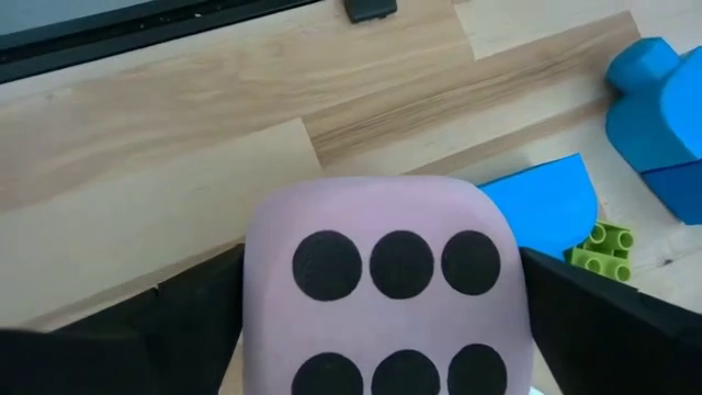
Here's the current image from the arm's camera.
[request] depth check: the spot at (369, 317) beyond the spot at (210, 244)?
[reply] No
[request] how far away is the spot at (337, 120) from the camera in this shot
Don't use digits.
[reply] Seven inches
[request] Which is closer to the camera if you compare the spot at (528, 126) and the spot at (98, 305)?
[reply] The spot at (98, 305)
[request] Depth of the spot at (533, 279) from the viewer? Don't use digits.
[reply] Four inches
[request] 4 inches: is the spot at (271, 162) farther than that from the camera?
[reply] Yes
